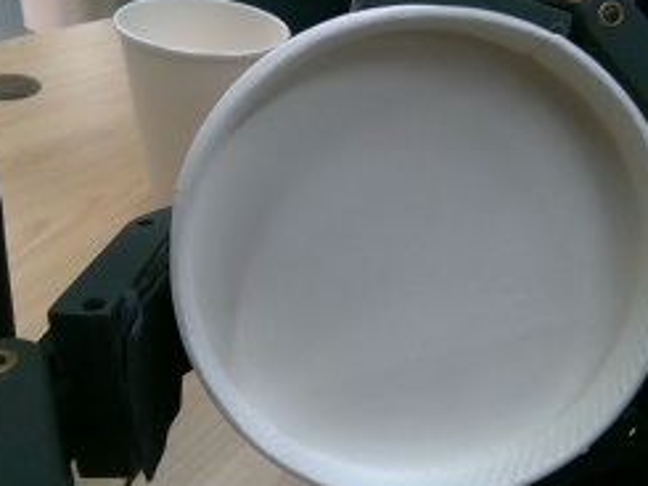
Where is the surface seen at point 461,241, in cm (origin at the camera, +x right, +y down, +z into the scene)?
(2.0, 0.0, 8.5)

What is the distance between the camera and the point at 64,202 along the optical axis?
0.34m

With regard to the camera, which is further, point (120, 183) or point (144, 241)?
point (120, 183)

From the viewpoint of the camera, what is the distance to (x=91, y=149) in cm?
39.1

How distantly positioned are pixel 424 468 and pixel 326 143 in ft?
0.16

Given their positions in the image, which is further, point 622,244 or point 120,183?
point 120,183

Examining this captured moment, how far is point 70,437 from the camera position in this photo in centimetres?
7.4

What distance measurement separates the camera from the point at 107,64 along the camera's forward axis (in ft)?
1.66

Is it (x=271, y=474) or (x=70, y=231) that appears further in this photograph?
(x=70, y=231)

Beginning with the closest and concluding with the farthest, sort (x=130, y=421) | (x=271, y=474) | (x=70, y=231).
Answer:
(x=130, y=421) < (x=271, y=474) < (x=70, y=231)

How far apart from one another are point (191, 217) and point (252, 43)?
27.1cm

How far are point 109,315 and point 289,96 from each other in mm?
37

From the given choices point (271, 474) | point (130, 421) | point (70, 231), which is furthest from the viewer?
point (70, 231)

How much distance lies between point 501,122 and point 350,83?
0.073ft

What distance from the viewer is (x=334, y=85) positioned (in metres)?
0.08

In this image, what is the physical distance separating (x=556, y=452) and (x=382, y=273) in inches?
1.38

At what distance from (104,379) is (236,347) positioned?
0.02 metres

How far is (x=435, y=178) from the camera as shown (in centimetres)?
8.4

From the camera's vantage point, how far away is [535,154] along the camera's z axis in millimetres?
82

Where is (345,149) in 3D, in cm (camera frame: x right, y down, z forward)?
(0.3, -1.3, 8.2)

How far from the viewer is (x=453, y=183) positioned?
0.275ft

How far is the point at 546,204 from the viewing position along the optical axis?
84mm

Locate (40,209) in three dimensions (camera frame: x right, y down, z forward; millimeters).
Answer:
(-163, -19, 331)
